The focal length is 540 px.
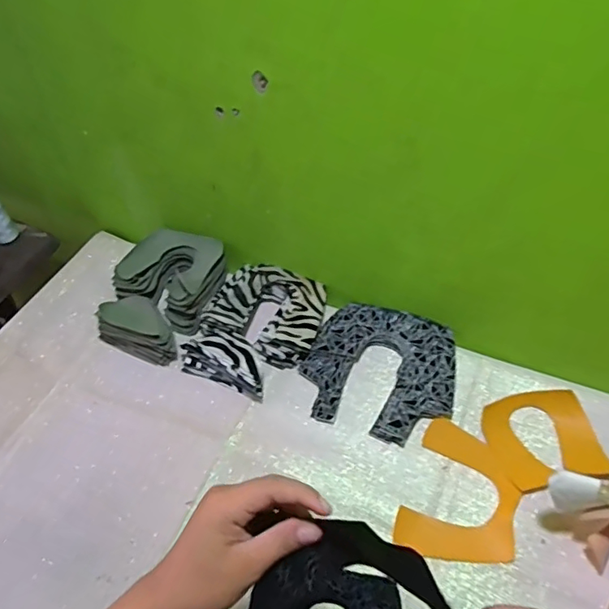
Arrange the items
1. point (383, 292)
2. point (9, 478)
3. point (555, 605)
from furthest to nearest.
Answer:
point (383, 292), point (9, 478), point (555, 605)

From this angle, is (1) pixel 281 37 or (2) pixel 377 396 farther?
(2) pixel 377 396

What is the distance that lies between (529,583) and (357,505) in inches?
7.39

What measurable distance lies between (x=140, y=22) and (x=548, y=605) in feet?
2.62

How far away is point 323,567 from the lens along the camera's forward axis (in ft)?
1.85

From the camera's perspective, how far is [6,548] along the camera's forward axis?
58.6 cm

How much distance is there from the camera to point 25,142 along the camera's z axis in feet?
3.02

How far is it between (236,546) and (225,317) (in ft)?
1.57

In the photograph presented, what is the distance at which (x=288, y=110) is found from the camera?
648 millimetres

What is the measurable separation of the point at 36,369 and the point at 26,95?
455 mm

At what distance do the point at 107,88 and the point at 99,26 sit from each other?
81 millimetres

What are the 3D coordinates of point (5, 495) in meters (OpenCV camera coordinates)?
(-0.381, 0.243, 0.632)

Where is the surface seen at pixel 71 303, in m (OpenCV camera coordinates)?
(-0.388, -0.001, 0.847)

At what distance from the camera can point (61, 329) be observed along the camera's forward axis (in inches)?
31.93

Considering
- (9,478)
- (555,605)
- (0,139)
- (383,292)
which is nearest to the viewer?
(555,605)

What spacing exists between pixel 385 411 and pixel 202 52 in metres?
0.49

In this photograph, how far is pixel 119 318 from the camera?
0.76 m

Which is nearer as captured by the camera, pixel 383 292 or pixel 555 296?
pixel 555 296

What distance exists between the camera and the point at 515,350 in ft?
2.46

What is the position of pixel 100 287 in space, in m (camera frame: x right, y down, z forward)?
(-0.347, -0.027, 0.866)

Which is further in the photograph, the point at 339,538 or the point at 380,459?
the point at 380,459

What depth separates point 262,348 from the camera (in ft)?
2.49

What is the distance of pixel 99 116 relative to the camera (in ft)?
2.57
